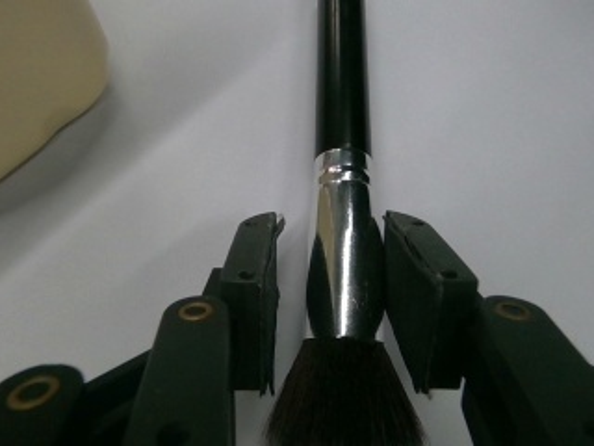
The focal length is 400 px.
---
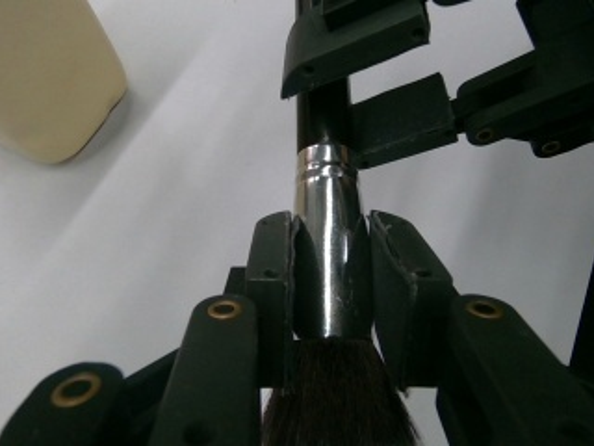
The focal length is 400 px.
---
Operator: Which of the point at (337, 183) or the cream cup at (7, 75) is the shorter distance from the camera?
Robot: The point at (337, 183) is nearer.
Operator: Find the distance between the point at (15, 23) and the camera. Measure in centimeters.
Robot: Estimated at 17.6 centimeters.
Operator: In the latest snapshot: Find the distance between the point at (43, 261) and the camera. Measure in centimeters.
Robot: Depth: 22.5 centimeters.
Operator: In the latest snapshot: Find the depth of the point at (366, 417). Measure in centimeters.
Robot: Close to 6.9 centimeters.
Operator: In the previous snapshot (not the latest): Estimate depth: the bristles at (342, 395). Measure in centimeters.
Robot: 7.1 centimeters or so.
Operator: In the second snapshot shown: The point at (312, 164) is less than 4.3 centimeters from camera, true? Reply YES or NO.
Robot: NO
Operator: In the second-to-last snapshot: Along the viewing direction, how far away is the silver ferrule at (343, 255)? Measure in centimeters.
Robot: Close to 8.6 centimeters.
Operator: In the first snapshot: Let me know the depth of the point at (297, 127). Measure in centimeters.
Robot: Depth: 13.1 centimeters.
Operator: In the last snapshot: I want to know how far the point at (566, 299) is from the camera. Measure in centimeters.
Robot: I'd estimate 20.5 centimeters.
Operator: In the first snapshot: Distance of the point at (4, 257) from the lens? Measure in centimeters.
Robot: It's about 11.2 centimeters away.
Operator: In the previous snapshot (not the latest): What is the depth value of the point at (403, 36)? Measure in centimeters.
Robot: Maybe 14.7 centimeters.
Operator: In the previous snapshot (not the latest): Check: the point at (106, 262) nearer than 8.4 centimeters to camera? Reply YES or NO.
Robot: NO
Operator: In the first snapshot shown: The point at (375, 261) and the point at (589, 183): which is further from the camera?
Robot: It's the point at (589, 183).
